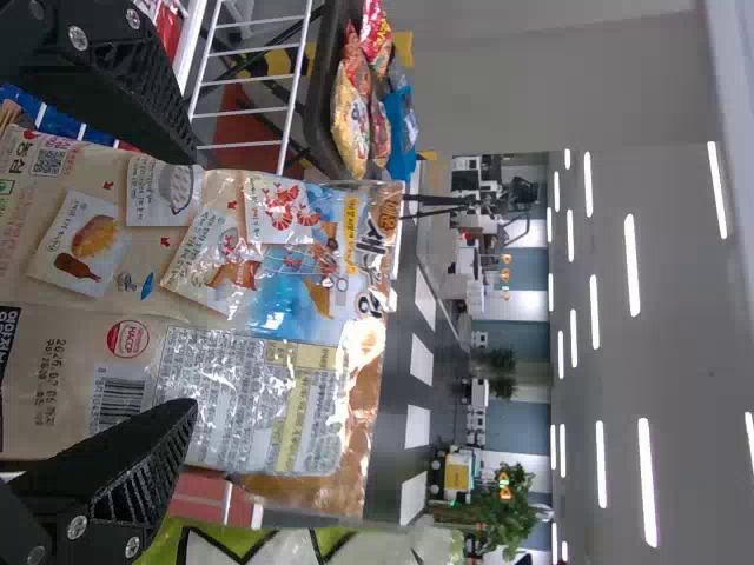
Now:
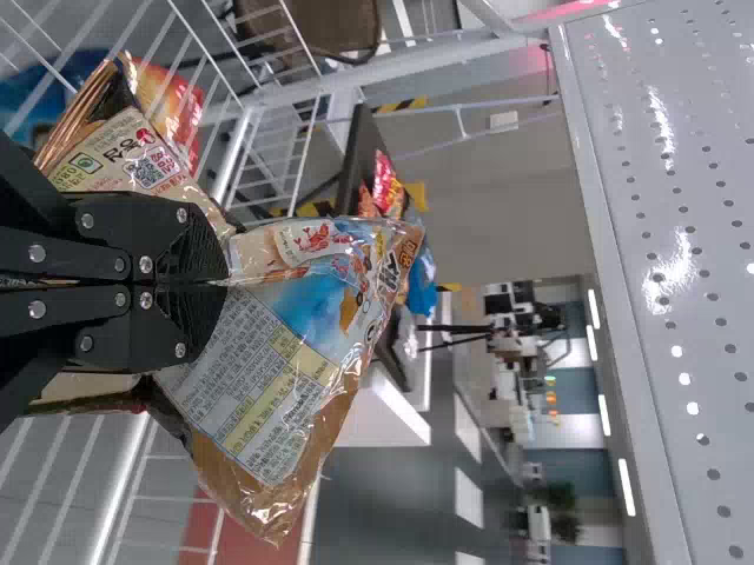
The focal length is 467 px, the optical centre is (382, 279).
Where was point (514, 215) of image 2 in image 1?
[505, 80]
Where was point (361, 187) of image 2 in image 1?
[347, 27]
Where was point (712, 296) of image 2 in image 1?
out of view
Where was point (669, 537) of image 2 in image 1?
out of view
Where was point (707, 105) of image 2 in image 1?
out of view
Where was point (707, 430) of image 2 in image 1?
out of view
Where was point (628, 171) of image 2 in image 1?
out of view
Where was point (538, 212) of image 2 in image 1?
[531, 78]
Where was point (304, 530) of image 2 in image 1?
hidden
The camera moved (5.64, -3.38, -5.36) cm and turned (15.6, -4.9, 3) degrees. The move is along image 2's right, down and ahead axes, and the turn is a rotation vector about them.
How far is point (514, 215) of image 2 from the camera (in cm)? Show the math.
In image 1: (505, 80)
Lens distortion: small
With the camera's turn undone = (505, 80) rotated by (-15.6, 4.9, -3) degrees = (531, 208)
Shift in x = 531 - 514 = 17 px
Pixels from centre = 531 - 382 = 149 px
Depth = (focal length * move right - pixels from centre * move ahead) / shift = (467 * 5.64 - 149 * (-5.36)) / 17 = (2633.88 - (-798.64)) / 17 = 3432.52 / 17 = 201.9 cm
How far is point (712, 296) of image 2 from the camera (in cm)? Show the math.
In image 1: out of view, so can't triangulate
Depth by eye ~ 26.3 cm
